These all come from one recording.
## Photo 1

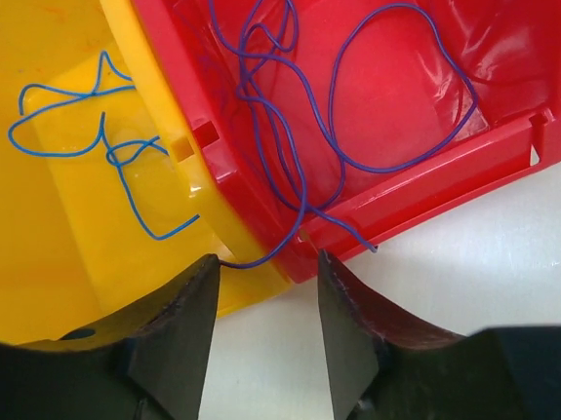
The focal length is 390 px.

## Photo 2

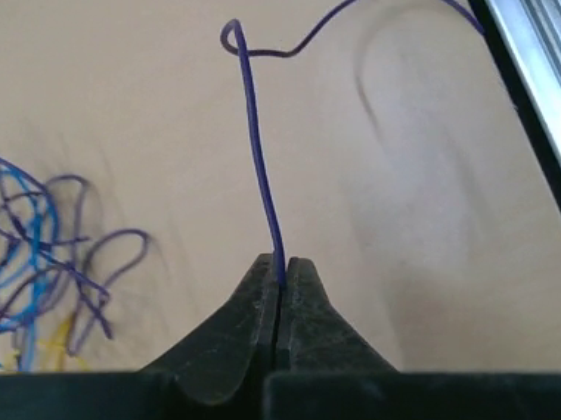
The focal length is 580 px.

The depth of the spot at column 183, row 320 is 23 centimeters.
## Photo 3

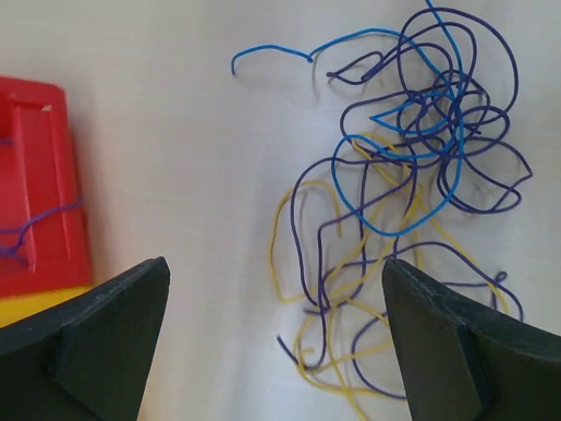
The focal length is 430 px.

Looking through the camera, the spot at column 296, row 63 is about 26 centimeters away.
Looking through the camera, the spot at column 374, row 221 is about 25 centimeters away.
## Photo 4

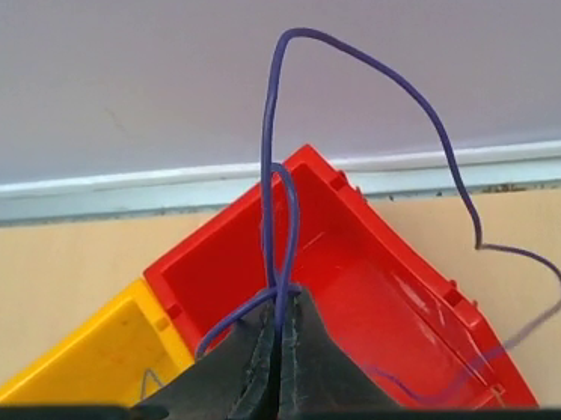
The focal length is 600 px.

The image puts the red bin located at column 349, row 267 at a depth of 38 centimeters.
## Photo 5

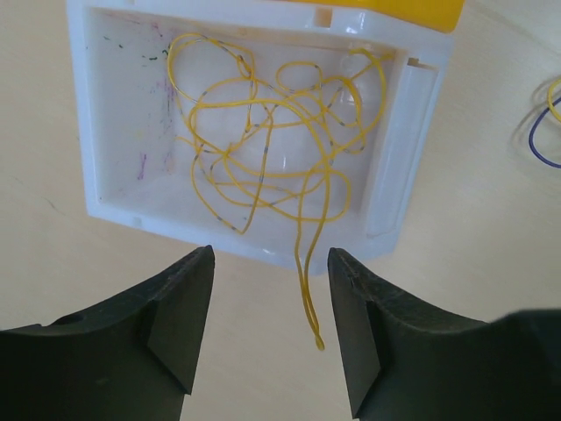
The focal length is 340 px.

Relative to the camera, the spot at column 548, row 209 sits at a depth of 21 centimeters.
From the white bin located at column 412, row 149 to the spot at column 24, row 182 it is 33 centimeters.
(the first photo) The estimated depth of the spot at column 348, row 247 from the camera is 16 centimeters.
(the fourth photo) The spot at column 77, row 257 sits 46 centimeters from the camera.
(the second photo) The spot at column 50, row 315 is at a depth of 27 centimeters.
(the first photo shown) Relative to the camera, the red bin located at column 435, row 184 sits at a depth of 15 centimeters.
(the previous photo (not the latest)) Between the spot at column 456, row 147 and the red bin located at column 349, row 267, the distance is 11 centimeters.
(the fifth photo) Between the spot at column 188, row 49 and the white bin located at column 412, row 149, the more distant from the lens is the spot at column 188, row 49.
